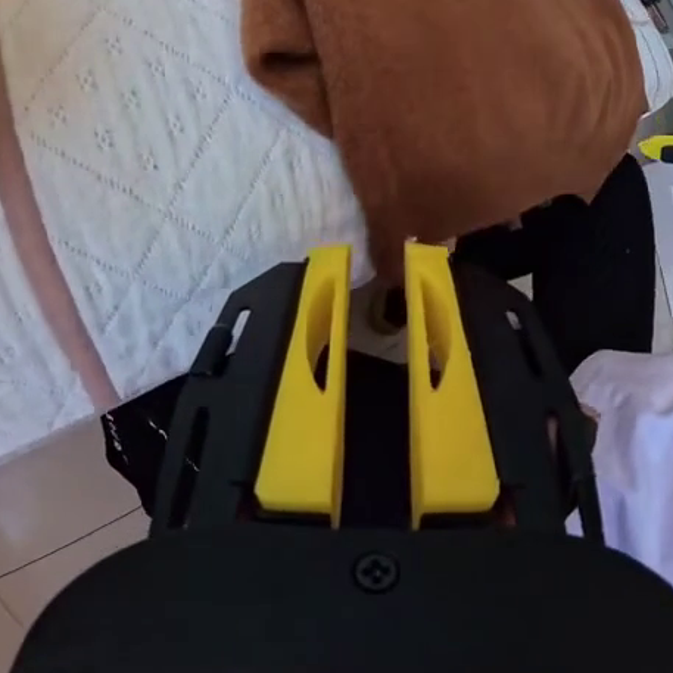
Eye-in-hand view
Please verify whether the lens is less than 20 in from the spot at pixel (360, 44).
Yep
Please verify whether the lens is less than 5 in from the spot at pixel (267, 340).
Yep
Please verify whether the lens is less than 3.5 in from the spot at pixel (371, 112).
Nope
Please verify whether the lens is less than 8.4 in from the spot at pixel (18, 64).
Yep
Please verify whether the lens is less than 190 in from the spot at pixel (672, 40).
Yep
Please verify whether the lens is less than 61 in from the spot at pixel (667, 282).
Nope
